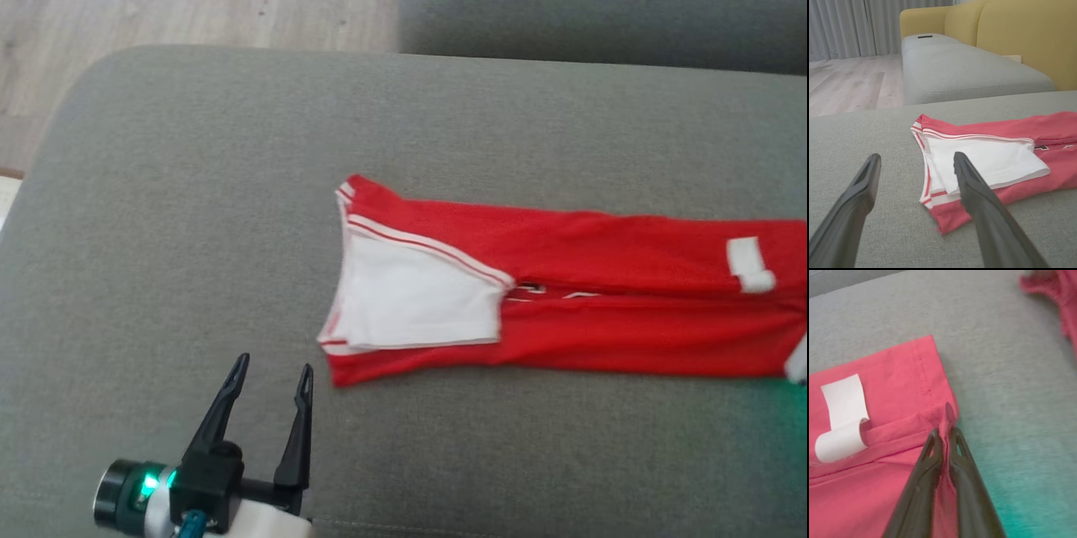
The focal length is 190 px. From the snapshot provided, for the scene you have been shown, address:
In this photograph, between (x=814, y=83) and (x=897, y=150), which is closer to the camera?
(x=897, y=150)

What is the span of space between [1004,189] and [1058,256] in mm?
79

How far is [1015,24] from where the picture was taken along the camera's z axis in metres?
1.093

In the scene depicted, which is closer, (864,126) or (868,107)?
(864,126)

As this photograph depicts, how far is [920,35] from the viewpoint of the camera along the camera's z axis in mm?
2353

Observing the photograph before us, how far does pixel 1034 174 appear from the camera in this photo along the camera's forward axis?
23.5cm

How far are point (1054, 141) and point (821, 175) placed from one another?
34.6 centimetres

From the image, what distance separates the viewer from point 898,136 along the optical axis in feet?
1.084

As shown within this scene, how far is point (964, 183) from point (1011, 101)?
424 millimetres

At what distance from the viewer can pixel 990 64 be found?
0.875 metres

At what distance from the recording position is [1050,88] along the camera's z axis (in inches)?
30.99

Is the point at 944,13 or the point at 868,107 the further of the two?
the point at 944,13

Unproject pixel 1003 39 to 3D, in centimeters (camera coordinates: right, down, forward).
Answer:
(37.0, -59.2, 123.5)

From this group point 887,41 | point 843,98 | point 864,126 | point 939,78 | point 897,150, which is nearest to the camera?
point 897,150

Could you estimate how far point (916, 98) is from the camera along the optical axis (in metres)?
0.731

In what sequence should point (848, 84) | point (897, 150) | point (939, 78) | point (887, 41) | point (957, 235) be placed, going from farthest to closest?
point (887, 41) → point (848, 84) → point (939, 78) → point (897, 150) → point (957, 235)

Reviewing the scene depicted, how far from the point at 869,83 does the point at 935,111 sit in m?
1.745

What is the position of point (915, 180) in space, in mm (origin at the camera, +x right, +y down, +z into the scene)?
(-37, 62, 243)

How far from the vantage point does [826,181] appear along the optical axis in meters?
0.239

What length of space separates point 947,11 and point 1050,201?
285.9 cm

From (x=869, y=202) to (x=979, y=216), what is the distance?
0.047 m

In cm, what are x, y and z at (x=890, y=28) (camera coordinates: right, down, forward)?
(-97.5, -194.8, 336.6)

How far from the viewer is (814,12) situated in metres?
2.917
